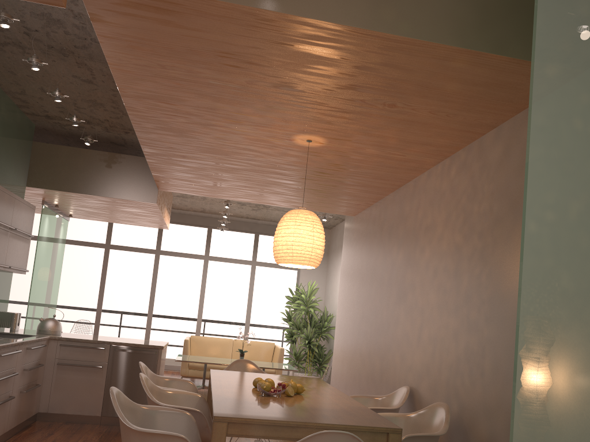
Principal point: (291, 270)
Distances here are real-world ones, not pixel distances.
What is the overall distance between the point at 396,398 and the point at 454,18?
3.07m

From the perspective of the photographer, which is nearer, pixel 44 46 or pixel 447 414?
pixel 447 414

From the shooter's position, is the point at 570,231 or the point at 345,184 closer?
the point at 570,231

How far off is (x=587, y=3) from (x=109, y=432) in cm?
523

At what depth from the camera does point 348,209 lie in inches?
255

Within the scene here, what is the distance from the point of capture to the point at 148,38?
279cm

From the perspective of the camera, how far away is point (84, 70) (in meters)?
4.63

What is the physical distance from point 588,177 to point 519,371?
585 millimetres

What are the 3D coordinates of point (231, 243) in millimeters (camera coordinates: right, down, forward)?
(-1295, -588, 10986)

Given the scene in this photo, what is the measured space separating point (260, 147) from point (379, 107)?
135 cm

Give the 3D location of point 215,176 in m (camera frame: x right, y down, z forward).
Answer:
(-0.83, -1.02, 5.52)

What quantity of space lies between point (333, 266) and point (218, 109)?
7228mm

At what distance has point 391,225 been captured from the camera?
5369 millimetres

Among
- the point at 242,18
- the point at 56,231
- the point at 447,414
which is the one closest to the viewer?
the point at 242,18

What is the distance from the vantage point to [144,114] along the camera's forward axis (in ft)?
12.8

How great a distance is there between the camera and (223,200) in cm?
949

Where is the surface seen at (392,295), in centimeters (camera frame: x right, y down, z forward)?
(102, 25, 510)

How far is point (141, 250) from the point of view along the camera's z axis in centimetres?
1066

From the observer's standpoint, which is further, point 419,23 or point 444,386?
point 444,386

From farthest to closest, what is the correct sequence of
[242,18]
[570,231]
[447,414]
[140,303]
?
1. [140,303]
2. [447,414]
3. [242,18]
4. [570,231]

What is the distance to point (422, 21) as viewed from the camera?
8.36ft

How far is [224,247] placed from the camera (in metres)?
11.0

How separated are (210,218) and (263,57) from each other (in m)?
8.20
